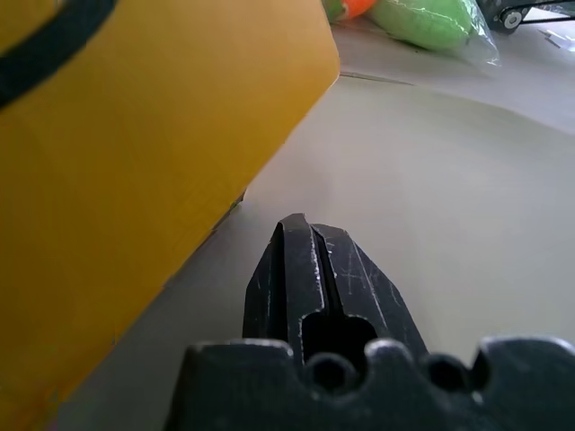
closer to camera (the surface at (333, 187) vs the surface at (346, 303)) - The surface at (346, 303).
the surface at (37, 333) distance from lens - 5.2 centimeters.
the surface at (174, 259) camera range - 6.0 centimeters.
the surface at (100, 223) range from camera - 5.3 centimeters.
the surface at (120, 324) z distance from camera - 6.0 centimeters.
the surface at (329, 278) depth (from camera) - 7.0 centimeters.
